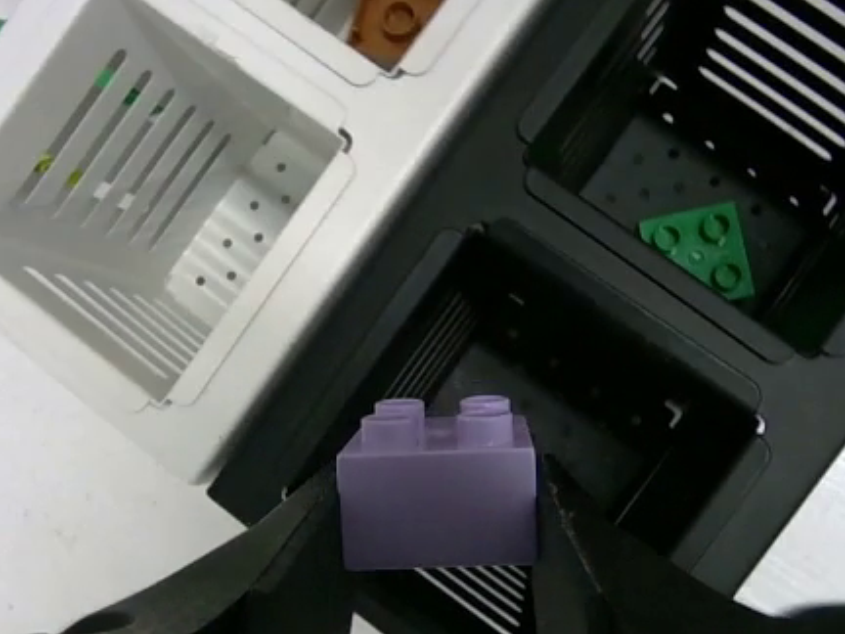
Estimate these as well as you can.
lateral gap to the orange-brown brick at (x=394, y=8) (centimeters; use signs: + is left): 2.2
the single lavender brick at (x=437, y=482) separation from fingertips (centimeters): 2.5
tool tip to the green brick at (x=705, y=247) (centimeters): 14.1
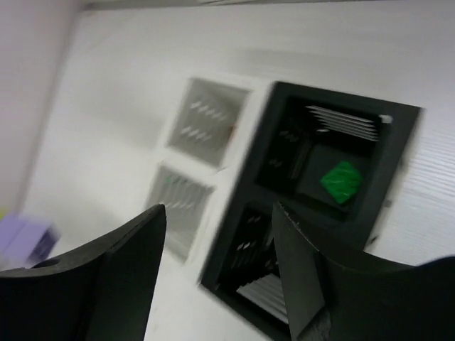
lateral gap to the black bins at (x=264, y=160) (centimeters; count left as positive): -3.4
